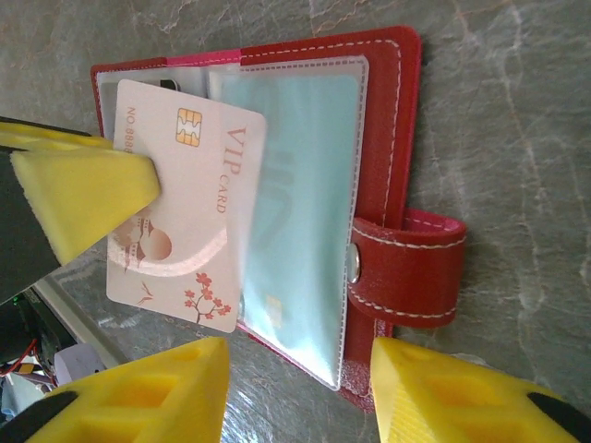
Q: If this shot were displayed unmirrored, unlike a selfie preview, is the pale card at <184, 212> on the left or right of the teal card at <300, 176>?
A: left
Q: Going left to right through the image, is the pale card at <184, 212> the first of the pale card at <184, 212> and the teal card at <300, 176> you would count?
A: yes
